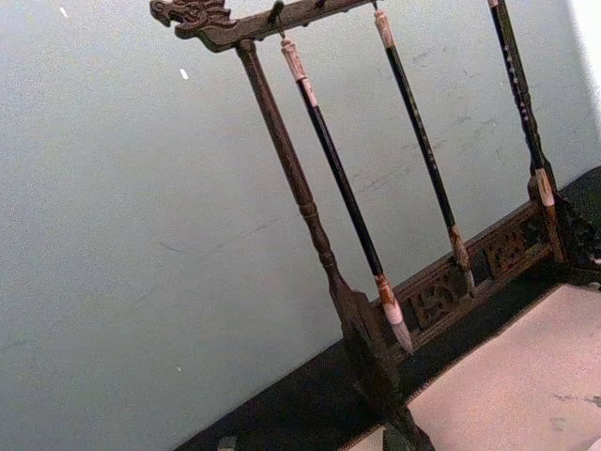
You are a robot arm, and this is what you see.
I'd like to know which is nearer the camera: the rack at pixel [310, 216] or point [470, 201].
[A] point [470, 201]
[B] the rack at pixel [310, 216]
B
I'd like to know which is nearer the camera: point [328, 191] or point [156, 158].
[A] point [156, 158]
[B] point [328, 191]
A
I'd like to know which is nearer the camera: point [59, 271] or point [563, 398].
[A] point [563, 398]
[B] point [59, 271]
A
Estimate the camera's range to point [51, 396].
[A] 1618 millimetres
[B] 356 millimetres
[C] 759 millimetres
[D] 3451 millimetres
B
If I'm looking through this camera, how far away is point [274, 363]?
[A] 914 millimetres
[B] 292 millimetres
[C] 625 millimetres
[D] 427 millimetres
D
